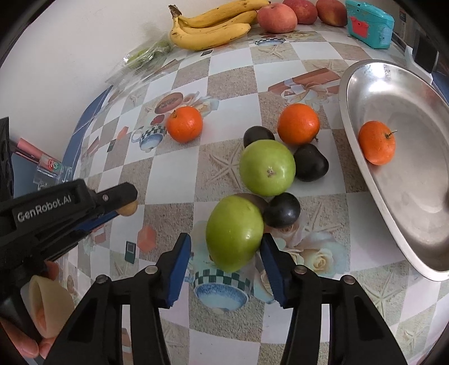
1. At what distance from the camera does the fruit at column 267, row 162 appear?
9.4 cm
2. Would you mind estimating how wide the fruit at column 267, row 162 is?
3.5 cm
